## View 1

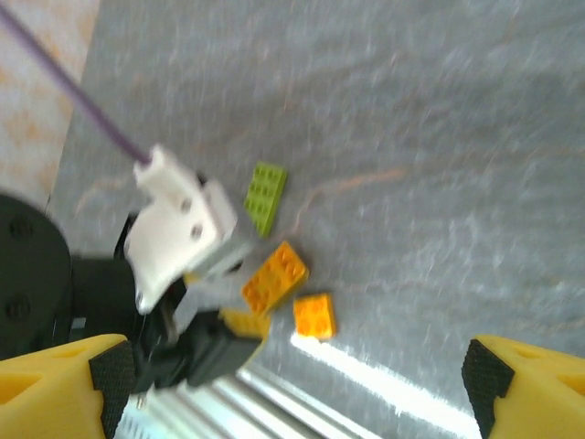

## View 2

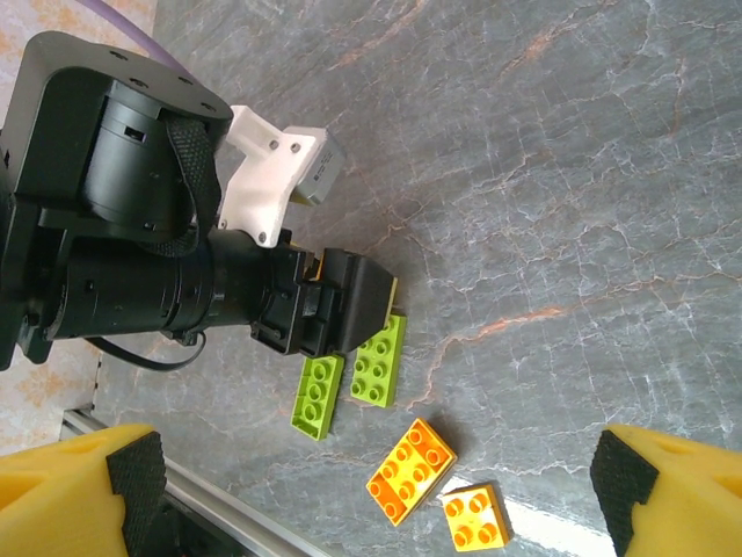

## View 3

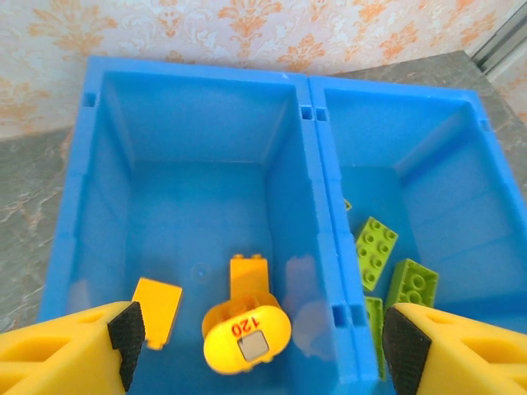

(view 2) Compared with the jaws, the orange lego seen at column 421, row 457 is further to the right in the image.
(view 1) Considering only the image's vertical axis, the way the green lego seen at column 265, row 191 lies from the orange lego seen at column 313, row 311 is up.
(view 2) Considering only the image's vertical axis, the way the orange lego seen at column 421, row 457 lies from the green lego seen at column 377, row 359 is down.
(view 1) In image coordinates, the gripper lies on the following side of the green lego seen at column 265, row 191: right.
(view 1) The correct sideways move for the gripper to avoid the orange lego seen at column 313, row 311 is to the left.
